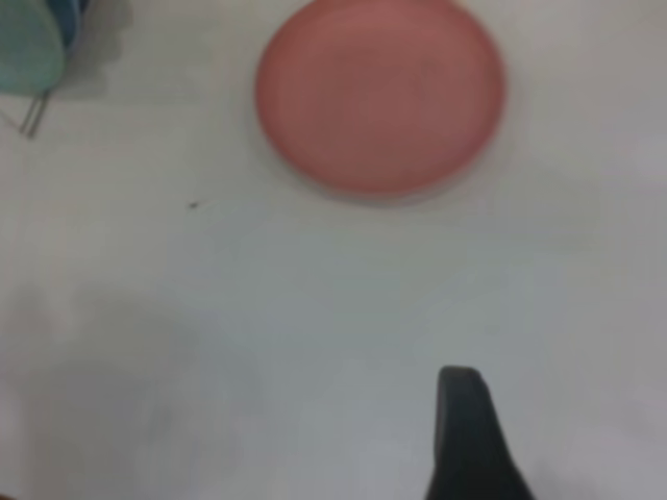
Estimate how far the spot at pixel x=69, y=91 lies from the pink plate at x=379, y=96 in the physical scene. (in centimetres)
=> 27.2 centimetres
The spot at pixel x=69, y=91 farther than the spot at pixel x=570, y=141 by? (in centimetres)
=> 7.4 centimetres
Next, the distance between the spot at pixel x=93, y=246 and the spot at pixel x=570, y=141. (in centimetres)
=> 37.8 centimetres
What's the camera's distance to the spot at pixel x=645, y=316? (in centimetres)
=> 43.2 centimetres
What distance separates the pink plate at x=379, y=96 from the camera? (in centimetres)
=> 51.7 centimetres
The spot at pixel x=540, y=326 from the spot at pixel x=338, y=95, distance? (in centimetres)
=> 24.2 centimetres
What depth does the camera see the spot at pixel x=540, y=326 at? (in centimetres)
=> 43.8 centimetres
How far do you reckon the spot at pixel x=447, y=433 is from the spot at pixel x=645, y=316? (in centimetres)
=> 38.7 centimetres
